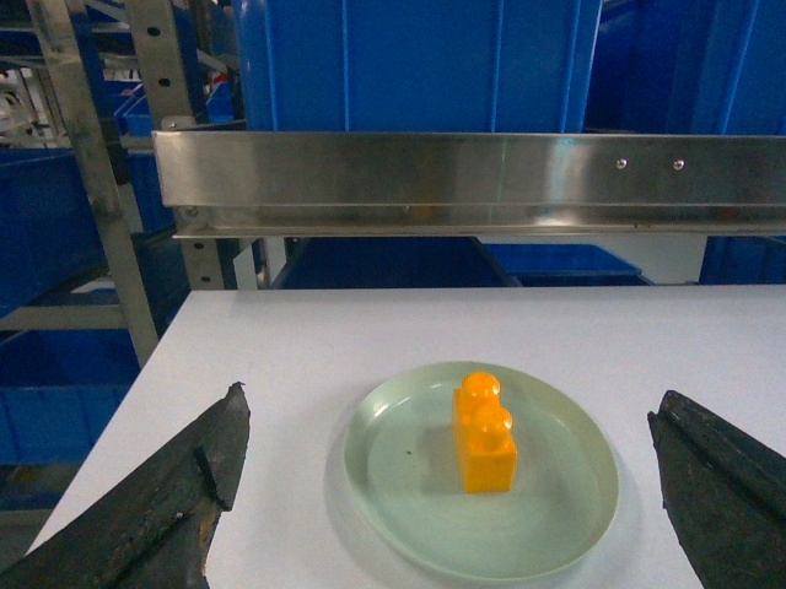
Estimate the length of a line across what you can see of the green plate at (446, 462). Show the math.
Actual size ~ 17.6 cm
Edge pixels: (347, 436), (615, 508)
Size in the image = sqrt((615 - 347)**2 + (508 - 436)**2) = 278 px
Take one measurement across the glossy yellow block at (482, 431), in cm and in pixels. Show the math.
Actual size ~ 7.6 cm
Edge pixels: (473, 373), (492, 491)
Size in the image = sqrt((492 - 473)**2 + (491 - 373)**2) = 120 px
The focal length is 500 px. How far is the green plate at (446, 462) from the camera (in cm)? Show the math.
Distance from the camera = focal length * actual size / size in the image = 500 * 17.6 / 278 = 31.7 cm
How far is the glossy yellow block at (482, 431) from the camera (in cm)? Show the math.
Distance from the camera = focal length * actual size / size in the image = 500 * 7.6 / 120 = 31.7 cm
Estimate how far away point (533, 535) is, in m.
0.293
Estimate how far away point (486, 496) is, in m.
0.317
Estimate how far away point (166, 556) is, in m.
0.074
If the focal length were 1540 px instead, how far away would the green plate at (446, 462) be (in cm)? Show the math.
Distance from the camera = focal length * actual size / size in the image = 1540 * 17.6 / 278 = 97.5 cm
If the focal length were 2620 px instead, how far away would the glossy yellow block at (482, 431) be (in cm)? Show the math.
Distance from the camera = focal length * actual size / size in the image = 2620 * 7.6 / 120 = 165.9 cm
